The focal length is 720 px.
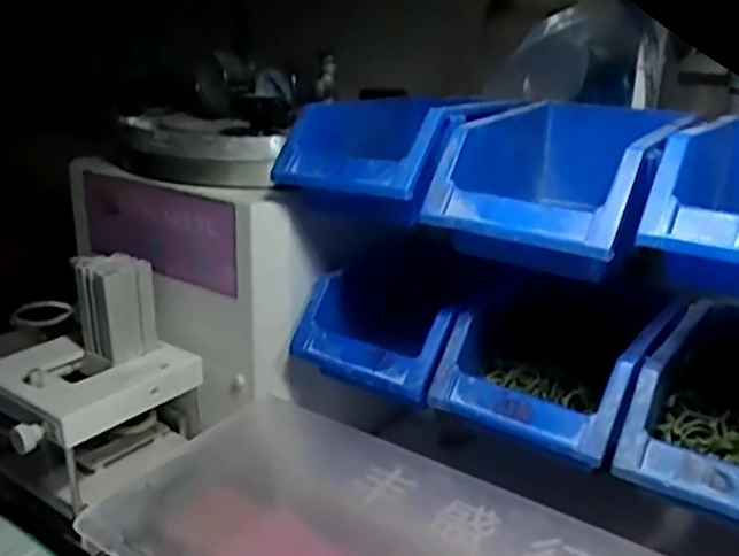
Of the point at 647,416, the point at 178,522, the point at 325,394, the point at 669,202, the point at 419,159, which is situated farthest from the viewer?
the point at 325,394

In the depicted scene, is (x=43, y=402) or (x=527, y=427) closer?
(x=527, y=427)

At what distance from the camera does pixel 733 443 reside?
41.6 centimetres

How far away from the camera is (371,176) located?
48.1 cm

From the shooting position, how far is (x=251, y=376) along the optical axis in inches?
23.51

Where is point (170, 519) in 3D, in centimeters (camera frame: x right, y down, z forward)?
(-14.1, 17.1, 51.2)

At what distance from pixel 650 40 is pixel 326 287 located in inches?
11.90

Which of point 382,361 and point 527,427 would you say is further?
point 382,361

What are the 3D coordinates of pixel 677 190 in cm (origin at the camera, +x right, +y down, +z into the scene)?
(16.3, -4.6, 38.2)

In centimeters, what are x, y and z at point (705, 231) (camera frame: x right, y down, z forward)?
(17.1, -2.4, 36.8)

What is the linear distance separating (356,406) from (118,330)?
212 millimetres

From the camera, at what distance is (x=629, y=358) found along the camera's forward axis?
443 millimetres

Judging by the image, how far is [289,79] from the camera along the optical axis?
2.004 ft

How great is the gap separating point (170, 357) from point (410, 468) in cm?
23.6

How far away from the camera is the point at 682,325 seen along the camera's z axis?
49.7 cm

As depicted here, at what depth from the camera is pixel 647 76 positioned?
534 mm

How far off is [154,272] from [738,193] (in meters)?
0.441

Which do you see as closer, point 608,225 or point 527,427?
point 608,225

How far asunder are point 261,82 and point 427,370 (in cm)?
29.3

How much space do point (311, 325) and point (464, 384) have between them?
13.6 cm

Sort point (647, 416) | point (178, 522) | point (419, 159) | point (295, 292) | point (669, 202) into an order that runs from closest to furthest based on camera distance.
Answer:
point (669, 202) < point (647, 416) < point (419, 159) < point (178, 522) < point (295, 292)

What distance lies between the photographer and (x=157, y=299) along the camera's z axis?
1.981 feet

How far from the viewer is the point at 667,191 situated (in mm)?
381
